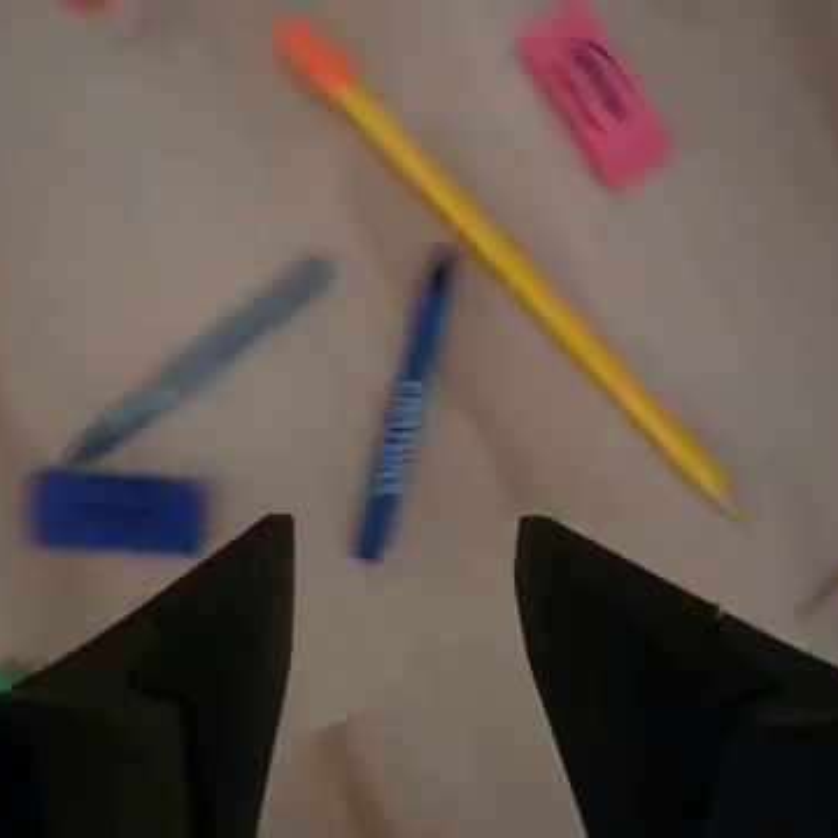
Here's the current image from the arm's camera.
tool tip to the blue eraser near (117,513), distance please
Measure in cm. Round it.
12 centimetres.
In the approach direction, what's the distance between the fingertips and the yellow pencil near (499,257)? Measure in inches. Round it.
It's 4 inches.
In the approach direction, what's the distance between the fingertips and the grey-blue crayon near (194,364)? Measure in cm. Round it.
The grey-blue crayon near (194,364) is 10 centimetres ahead.
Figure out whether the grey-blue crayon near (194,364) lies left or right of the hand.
Easy: left.
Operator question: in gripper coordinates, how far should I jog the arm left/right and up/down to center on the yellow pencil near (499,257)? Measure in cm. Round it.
It's 3 centimetres to the right and 3 centimetres up.
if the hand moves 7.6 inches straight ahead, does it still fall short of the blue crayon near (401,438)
no
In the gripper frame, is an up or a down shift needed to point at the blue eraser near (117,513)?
In the gripper's own frame, pointing straight at the blue eraser near (117,513) requires the gripper to move down.
